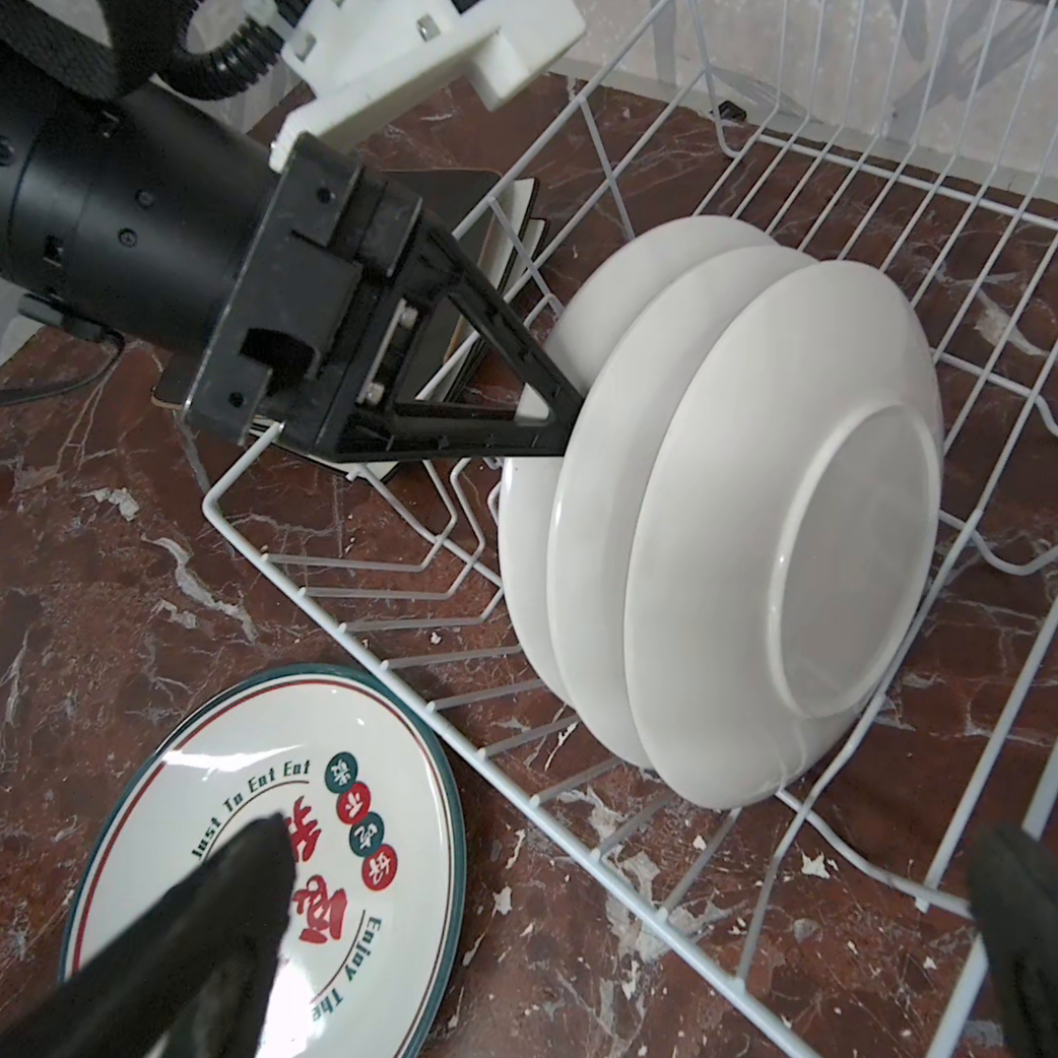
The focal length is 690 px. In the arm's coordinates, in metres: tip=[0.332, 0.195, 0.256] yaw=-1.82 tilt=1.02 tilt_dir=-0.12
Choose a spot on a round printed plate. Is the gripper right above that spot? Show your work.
Round printed plate: pixel (304, 744)
Where the gripper would land: (728, 884)
Gap right in the image ≈ -0.216 m
Gap up in the image ≈ 0.064 m
Image right, in the arm's axes = (cos(yaw), sin(yaw)) = (cos(-1.82), sin(-1.82)) = (-0.247, -0.969)
Image up, in the arm's axes = (-sin(yaw), cos(yaw)) = (0.969, -0.247)
Move = gap right × image right + gap up × image up = -0.216 × (-0.247, -0.969) + 0.064 × (0.969, -0.247) = (0.115, 0.193) m
Target = tip + move = (0.332, 0.195) + (0.115, 0.193) = (0.447, 0.388) m
Distance to move = √(0.115² + 0.193²) = 0.225 m
Lined up (within 0.02 m)? 0.225 ≥ 0.02, so no
